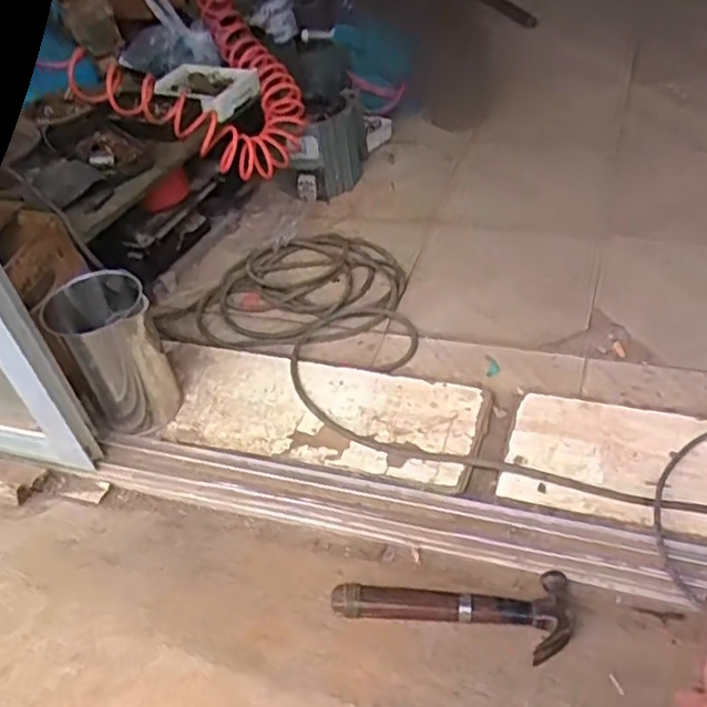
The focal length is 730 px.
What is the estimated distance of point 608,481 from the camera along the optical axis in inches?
37.34

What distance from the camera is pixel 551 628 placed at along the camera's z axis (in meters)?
0.760

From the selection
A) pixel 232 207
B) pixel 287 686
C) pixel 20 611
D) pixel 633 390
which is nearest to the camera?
pixel 287 686

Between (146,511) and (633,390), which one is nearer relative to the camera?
(146,511)

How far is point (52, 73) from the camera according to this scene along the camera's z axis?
1.489m

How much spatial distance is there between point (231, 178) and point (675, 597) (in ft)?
3.891

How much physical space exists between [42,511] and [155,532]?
0.174 m

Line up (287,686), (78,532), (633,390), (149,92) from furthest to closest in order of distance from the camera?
(149,92) > (633,390) > (78,532) > (287,686)

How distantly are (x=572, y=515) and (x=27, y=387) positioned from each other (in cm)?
70.0

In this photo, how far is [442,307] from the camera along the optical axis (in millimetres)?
1304

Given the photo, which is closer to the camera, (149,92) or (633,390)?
(633,390)

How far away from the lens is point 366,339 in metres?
1.263

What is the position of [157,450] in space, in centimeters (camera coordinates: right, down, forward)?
(-28.3, 14.0, 105.9)

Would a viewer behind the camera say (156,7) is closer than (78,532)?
No

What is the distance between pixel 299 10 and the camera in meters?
2.317

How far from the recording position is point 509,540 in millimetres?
873

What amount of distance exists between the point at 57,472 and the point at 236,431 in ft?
0.857

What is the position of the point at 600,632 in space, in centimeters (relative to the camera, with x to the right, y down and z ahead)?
(26.1, 29.6, 77.6)

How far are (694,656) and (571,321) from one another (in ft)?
1.998

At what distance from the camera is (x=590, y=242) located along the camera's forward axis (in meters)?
1.544

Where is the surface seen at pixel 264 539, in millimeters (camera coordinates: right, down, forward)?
(-115, 239, 942)

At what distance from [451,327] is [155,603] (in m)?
0.682

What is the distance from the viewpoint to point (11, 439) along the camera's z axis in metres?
1.048
